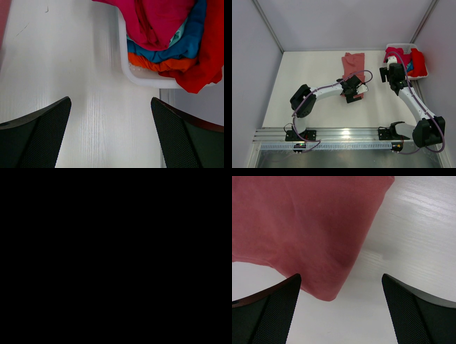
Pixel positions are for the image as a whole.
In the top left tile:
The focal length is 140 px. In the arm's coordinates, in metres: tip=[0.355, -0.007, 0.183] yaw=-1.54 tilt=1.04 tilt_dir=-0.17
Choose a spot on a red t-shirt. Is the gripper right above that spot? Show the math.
Red t-shirt: pixel (210, 52)
Spot straight below the gripper: (86, 101)
Error right in the image ≈ 0.180 m
Error up in the image ≈ 0.082 m
Image right, in the arm's axes = (cos(yaw), sin(yaw)) = (cos(-1.54), sin(-1.54)) = (0.031, -1.000)
Image up, in the arm's axes = (-sin(yaw), cos(yaw)) = (1.000, 0.031)
Move = error right × image right + error up × image up = 0.180 × (0.031, -1.000) + 0.082 × (1.000, 0.031) = (0.088, -0.177) m
Target = tip + move = (0.355, -0.007) + (0.088, -0.177) = (0.443, -0.184) m
Length of the move = √(0.088² + (-0.177)²) = 0.198 m
Lined up (within 0.02 m)? 0.198 ≥ 0.02, so no
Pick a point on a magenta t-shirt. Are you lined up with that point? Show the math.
Magenta t-shirt: pixel (157, 21)
Spot straight below the gripper: (86, 101)
Error right in the image ≈ 0.108 m
Error up in the image ≈ 0.147 m
Image right, in the arm's axes = (cos(yaw), sin(yaw)) = (cos(-1.54), sin(-1.54)) = (0.031, -1.000)
Image up, in the arm's axes = (-sin(yaw), cos(yaw)) = (1.000, 0.031)
Move = error right × image right + error up × image up = 0.108 × (0.031, -1.000) + 0.147 × (1.000, 0.031) = (0.150, -0.103) m
Target = tip + move = (0.355, -0.007) + (0.150, -0.103) = (0.505, -0.110) m
Length of the move = √(0.150² + (-0.103)²) = 0.182 m
Lined up (within 0.02 m)? 0.182 ≥ 0.02, so no
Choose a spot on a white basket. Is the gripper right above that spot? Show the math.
White basket: pixel (122, 52)
Spot straight below the gripper: (86, 101)
Error right in the image ≈ 0.043 m
Error up in the image ≈ 0.081 m
Image right, in the arm's axes = (cos(yaw), sin(yaw)) = (cos(-1.54), sin(-1.54)) = (0.031, -1.000)
Image up, in the arm's axes = (-sin(yaw), cos(yaw)) = (1.000, 0.031)
Move = error right × image right + error up × image up = 0.043 × (0.031, -1.000) + 0.081 × (1.000, 0.031) = (0.082, -0.040) m
Target = tip + move = (0.355, -0.007) + (0.082, -0.040) = (0.437, -0.047) m
Length of the move = √(0.082² + (-0.040)²) = 0.091 m
Lined up (within 0.02 m)? 0.091 ≥ 0.02, so no
